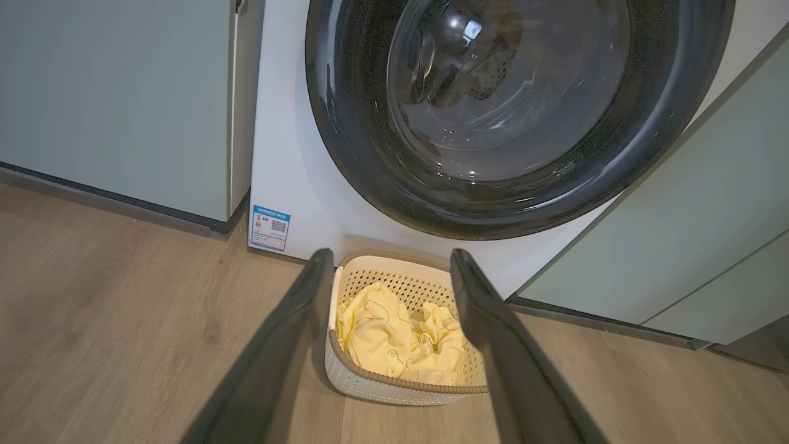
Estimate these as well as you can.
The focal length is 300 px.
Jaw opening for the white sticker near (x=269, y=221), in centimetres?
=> Best guess: 6.8 cm.
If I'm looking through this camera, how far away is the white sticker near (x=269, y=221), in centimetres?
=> Roughly 57.2 cm from the viewpoint.
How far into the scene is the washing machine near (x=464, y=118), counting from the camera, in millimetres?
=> Maybe 443 mm.
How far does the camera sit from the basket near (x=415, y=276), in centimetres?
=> Maybe 60.5 cm.
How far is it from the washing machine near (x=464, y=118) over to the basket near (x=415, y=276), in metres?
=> roughly 0.317 m
